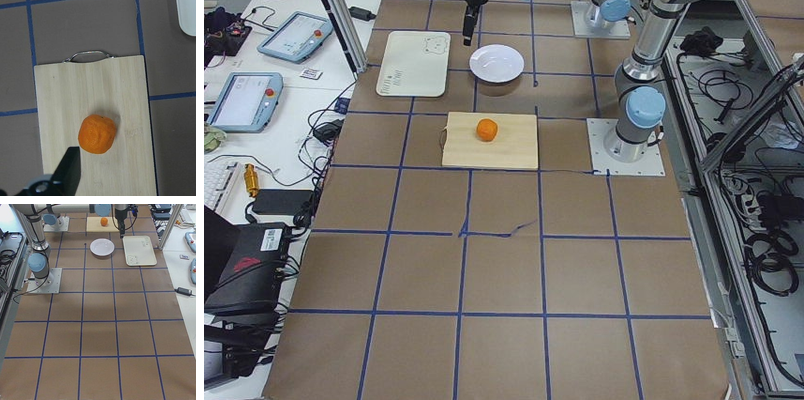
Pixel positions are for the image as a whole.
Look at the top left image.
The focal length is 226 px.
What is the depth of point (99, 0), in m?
0.493
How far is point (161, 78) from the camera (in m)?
0.487
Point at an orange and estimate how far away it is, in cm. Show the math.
Location: (96, 134)
Edge pixels: (90, 153), (103, 116)
Apparent span = sqrt((103 - 90)**2 + (153 - 116)**2) = 39 px
Physical span ~ 7.3 cm
Distance = focal length * physical span / apparent span = 226 * 7.3 / 39 = 42.3 cm
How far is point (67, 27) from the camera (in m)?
0.498
